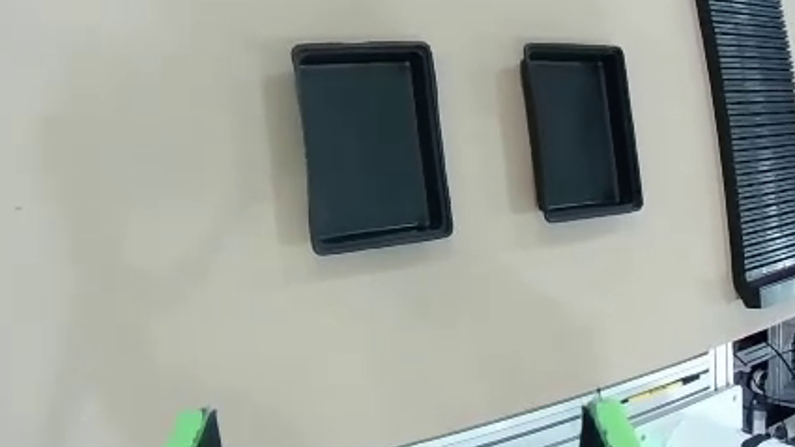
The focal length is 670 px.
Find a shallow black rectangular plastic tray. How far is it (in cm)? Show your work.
Pixel: (365, 92)
Edges: (305, 150), (441, 136)
Size in the image = sqrt((441 - 305)**2 + (150 - 136)**2) = 137 px
Real size ~ 13.0 cm
Distance = focal length * real size / size in the image = 670 * 13.0 / 137 = 63.6 cm
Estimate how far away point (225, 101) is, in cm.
59.1
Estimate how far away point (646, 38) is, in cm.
78.0
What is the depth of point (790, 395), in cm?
189.9
